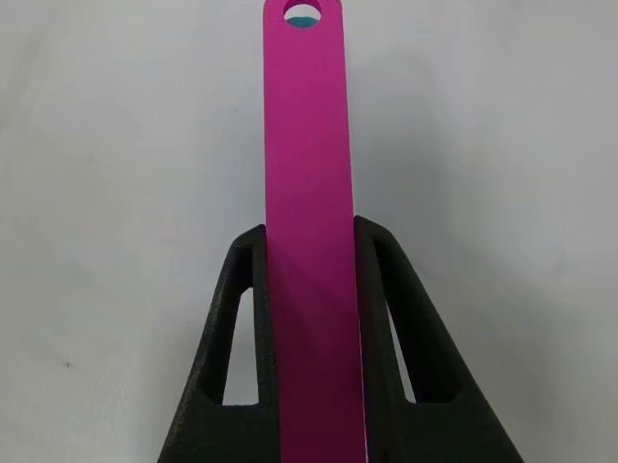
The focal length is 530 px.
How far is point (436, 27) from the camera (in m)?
0.174
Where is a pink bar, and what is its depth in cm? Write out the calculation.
Position in the image: (309, 217)
Edge pixels: (267, 242), (353, 238)
Size in pixels = sqrt((353 - 267)**2 + (242 - 238)**2) = 86 px
Real size ~ 2.0 cm
Distance from the camera = focal length * real size / size in pixels = 530 * 2.0 / 86 = 12.3 cm
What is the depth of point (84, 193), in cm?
16.3
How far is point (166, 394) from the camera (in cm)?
14.8
